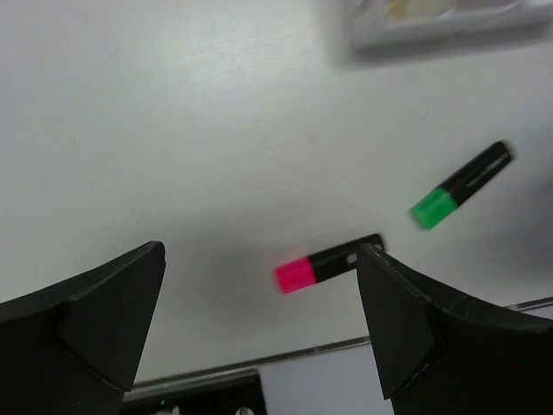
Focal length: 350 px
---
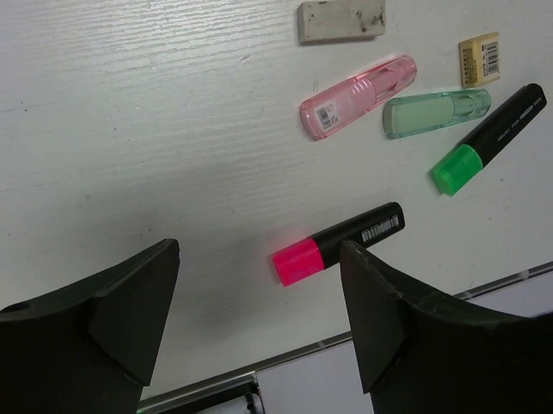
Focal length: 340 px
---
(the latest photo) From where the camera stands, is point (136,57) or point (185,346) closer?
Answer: Point (136,57), by the look of it.
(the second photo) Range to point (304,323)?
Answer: I'd say 10.9 inches.
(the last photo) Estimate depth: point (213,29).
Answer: Looks like 7.7 inches.
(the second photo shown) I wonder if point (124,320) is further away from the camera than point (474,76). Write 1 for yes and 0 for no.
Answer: 0
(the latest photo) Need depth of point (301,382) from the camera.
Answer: Depth: 11.5 inches.
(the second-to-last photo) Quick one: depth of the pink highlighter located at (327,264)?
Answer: I'd say 13.0 inches.
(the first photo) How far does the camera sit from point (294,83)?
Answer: Depth: 12.4 inches.
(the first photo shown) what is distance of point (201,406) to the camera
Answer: 13.7 inches, roughly.
